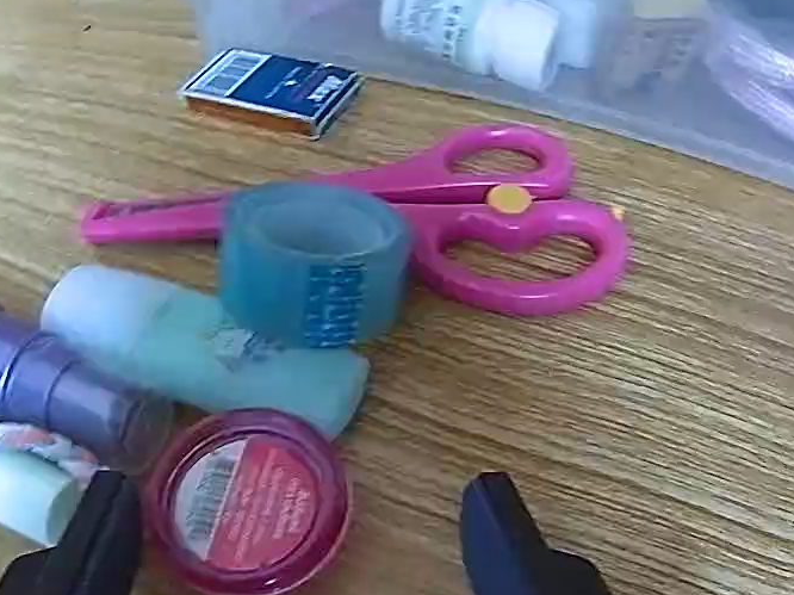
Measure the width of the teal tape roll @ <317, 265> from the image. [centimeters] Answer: 3.7 centimeters
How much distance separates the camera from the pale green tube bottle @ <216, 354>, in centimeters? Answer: 14.1 centimeters
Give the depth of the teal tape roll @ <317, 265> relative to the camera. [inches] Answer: 5.2 inches
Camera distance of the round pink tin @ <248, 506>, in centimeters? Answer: 12.2 centimeters
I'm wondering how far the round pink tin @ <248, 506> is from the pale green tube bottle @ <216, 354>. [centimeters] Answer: 3.2 centimeters
